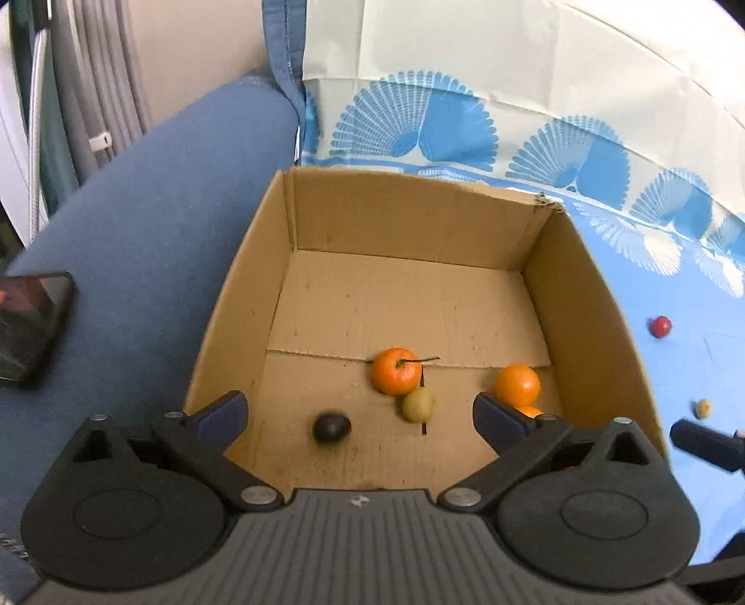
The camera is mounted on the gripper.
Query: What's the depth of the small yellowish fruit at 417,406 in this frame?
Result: about 25.7 cm
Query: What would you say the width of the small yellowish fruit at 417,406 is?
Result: about 2.5 cm
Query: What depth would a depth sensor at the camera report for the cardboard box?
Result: about 36.4 cm
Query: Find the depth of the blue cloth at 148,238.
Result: about 21.9 cm
